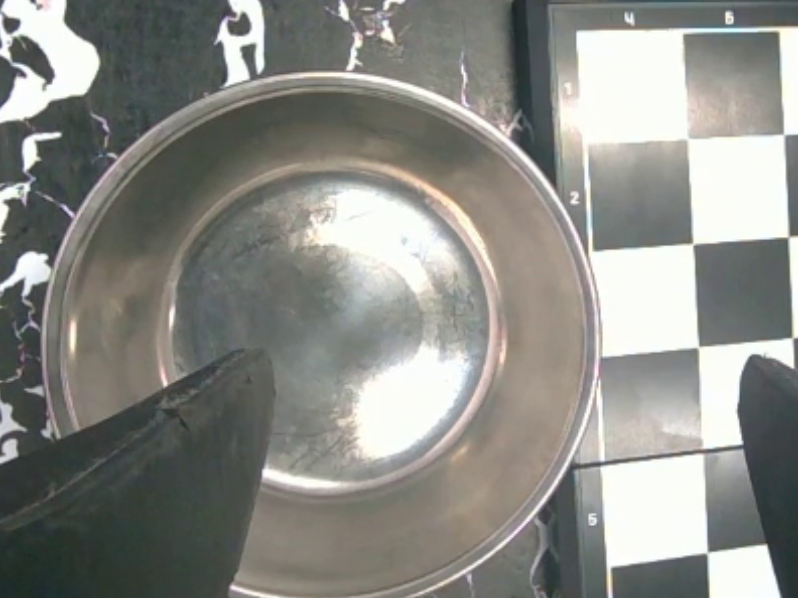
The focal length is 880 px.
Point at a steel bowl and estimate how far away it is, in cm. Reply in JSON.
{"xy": [321, 226], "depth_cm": 25.4}
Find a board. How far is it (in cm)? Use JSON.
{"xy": [724, 135], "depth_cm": 26.5}
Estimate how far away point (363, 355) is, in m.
0.258
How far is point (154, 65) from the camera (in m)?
0.246
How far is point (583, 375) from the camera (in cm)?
23.7
